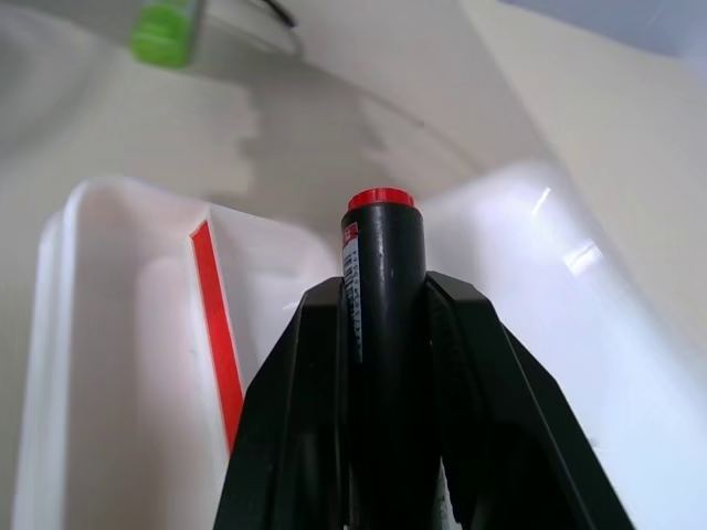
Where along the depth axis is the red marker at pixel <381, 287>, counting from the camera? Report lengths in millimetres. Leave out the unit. 88
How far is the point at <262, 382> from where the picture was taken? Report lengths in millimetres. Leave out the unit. 67
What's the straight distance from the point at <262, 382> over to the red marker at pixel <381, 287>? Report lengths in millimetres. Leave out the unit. 32
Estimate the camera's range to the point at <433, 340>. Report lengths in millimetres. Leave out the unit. 84
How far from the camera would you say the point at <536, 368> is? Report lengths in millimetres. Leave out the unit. 66
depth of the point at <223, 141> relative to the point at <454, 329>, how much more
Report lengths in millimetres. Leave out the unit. 126
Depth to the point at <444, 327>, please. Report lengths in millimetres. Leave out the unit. 77
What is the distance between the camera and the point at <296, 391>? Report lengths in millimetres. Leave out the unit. 64
